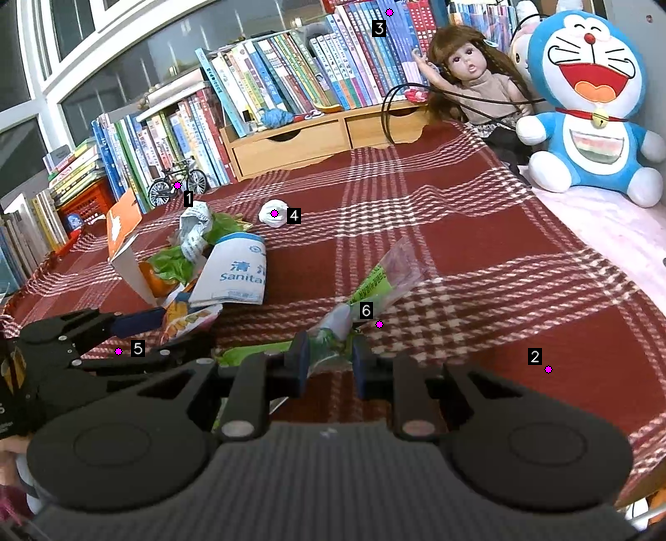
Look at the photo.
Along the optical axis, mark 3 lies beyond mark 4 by 0.100m.
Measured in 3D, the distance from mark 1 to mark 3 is 0.613m.
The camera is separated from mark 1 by 0.664m.
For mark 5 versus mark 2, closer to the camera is mark 2.
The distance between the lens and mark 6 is 0.206m.
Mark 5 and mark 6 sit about 0.253m from each other.
